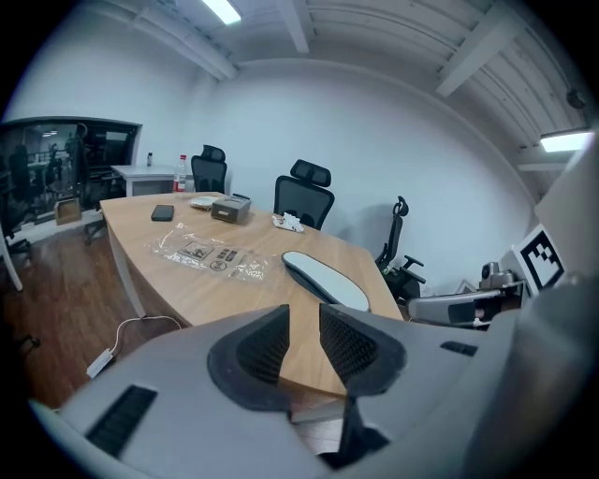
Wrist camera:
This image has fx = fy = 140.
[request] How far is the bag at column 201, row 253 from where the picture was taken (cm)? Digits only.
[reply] 32.2
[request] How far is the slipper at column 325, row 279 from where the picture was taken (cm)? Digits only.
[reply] 34.7
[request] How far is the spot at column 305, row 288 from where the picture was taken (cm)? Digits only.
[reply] 34.1
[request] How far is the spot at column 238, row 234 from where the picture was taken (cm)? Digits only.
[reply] 48.8
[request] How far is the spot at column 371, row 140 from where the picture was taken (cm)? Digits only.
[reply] 131.2
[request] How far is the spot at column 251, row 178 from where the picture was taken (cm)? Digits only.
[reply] 170.0
